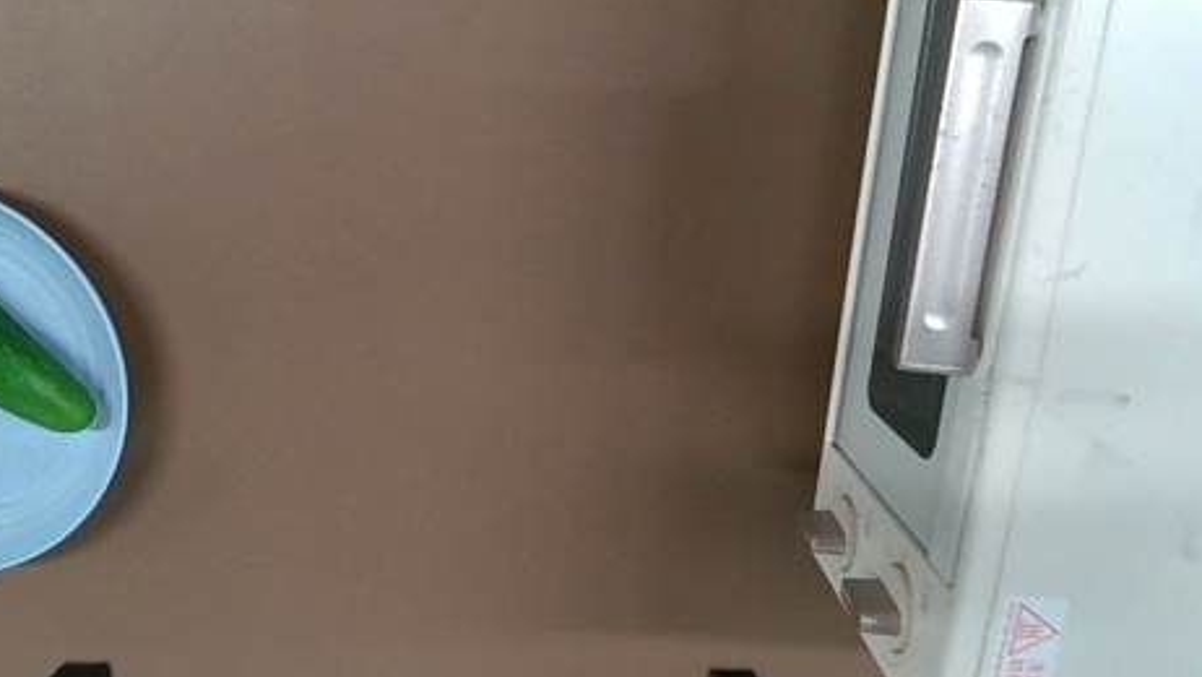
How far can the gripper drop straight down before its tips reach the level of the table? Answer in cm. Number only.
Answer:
40.0
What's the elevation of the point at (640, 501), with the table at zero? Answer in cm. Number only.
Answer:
0.0
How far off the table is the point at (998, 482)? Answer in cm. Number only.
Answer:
20.4
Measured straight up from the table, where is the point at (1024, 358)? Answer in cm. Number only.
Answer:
20.6
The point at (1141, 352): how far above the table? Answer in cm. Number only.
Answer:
20.8
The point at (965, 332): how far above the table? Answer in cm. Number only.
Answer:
19.1
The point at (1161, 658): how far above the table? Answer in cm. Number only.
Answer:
20.6
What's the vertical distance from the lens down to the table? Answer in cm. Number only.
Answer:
53.9
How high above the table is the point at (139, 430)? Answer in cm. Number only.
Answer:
0.0
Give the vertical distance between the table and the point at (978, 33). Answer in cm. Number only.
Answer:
19.0
